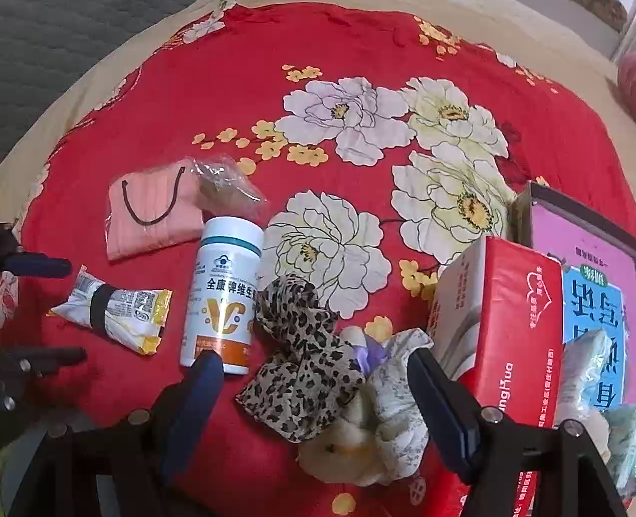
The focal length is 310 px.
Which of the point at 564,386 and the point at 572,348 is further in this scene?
the point at 572,348

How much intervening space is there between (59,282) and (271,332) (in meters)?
0.233

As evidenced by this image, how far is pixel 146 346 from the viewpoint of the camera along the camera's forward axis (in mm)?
205

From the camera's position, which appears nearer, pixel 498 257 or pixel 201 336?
pixel 498 257

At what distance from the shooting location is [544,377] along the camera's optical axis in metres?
0.127

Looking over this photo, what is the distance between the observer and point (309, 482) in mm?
168

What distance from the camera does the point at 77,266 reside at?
238 millimetres

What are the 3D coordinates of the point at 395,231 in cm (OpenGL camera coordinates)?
(6.7, 2.4, -25.9)

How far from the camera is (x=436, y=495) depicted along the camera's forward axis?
10.8cm

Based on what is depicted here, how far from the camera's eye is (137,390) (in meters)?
0.198

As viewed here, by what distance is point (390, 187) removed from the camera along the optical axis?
11.10 inches

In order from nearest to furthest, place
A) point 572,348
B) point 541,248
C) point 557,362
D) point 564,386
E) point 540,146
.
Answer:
point 557,362, point 564,386, point 572,348, point 541,248, point 540,146

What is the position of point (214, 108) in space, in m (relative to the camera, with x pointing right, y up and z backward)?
(-0.130, 0.191, -0.340)

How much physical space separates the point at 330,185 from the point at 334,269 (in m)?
0.087

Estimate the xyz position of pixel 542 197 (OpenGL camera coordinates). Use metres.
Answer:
(0.240, 0.069, -0.262)

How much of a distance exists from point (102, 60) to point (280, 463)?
820mm

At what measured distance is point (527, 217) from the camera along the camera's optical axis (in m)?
0.241

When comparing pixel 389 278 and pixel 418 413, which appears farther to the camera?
pixel 389 278

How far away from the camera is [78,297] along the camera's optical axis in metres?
0.203

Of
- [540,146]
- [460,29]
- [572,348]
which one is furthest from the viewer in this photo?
[460,29]

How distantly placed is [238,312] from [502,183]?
30.6cm

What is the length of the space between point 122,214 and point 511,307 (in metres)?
0.309

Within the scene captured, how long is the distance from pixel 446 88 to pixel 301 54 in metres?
0.220
